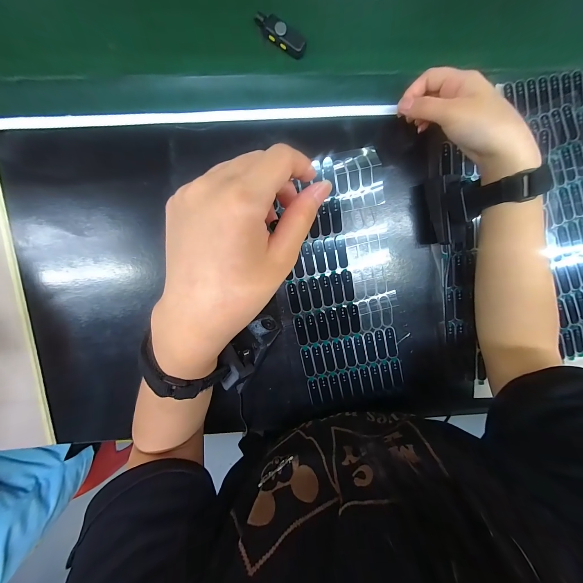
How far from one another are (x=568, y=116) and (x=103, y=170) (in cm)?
51.4

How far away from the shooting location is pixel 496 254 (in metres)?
0.261

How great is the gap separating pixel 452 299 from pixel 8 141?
519 millimetres

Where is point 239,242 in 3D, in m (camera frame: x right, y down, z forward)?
(-0.023, -0.022, 0.113)

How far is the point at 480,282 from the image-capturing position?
283 mm

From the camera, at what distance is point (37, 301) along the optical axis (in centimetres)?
30.4

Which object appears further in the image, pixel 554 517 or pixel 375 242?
pixel 375 242

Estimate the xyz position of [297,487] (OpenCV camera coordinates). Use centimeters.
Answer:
(0.5, 15.5, 20.3)

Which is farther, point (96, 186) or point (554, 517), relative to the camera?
point (96, 186)

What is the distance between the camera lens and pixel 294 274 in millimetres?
299

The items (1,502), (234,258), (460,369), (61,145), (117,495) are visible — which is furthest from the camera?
(1,502)

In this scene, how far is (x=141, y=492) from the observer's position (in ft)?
0.659

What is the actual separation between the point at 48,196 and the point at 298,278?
0.935 feet

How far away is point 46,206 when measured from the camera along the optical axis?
28.0 centimetres

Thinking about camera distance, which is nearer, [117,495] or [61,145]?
[117,495]

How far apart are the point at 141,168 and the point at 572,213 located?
1.609 ft

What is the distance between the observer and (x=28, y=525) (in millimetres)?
420

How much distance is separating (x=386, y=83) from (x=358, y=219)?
154 millimetres

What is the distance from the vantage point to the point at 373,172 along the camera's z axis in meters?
0.279

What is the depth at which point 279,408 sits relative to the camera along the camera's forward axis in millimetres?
328

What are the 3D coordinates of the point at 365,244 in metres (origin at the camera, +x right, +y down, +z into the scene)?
(0.086, -0.055, 0.300)

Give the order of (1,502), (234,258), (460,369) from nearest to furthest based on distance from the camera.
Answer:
(234,258), (460,369), (1,502)

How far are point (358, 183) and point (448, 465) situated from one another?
26.7cm
